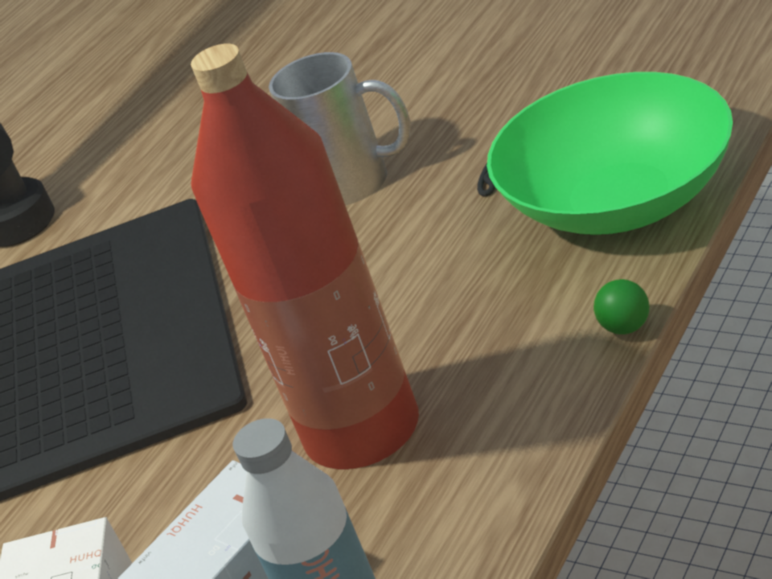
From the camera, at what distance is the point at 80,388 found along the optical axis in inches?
46.26

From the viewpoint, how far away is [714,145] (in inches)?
45.89

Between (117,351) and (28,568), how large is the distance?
28.7 cm

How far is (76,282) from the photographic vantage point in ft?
4.262

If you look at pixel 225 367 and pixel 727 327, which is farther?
pixel 727 327

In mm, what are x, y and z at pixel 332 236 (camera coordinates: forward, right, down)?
(934, -34, -33)

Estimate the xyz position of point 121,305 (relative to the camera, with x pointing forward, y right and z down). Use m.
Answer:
(1.253, -0.225, 0.013)

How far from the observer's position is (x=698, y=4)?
1.405 m

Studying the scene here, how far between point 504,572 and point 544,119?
457 mm

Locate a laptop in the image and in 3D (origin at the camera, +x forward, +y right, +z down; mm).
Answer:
(112, 347), at (1206, -224, 48)

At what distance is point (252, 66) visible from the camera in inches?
61.49

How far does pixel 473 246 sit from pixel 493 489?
0.277 meters

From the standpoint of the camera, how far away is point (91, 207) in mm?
1423

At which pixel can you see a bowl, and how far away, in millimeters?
(611, 151), 1238 millimeters

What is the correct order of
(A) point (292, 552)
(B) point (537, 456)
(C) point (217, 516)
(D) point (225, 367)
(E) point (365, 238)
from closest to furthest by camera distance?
1. (A) point (292, 552)
2. (C) point (217, 516)
3. (B) point (537, 456)
4. (D) point (225, 367)
5. (E) point (365, 238)

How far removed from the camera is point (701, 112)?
46.95 inches

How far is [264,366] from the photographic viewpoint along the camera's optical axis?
1.152m

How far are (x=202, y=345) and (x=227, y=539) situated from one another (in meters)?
0.292
